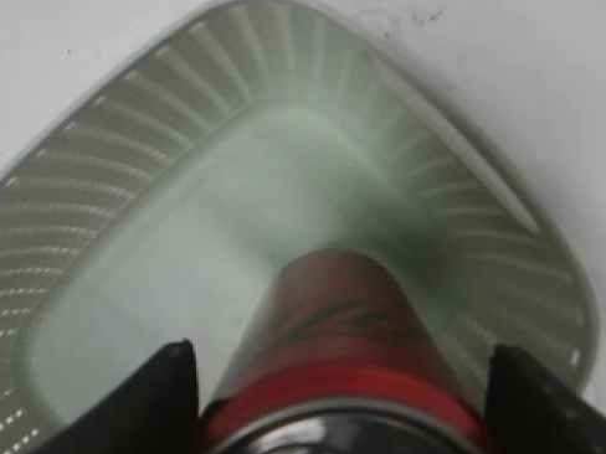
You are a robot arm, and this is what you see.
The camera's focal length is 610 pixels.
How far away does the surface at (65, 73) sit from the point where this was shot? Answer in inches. I'd estimate 9.6 inches.
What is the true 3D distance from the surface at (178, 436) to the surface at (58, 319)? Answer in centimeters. Looks like 16.4 centimeters.
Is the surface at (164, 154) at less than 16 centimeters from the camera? Nope.
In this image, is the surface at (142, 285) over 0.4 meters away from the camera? Nope.
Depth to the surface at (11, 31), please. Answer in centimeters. 24.4 centimeters from the camera.
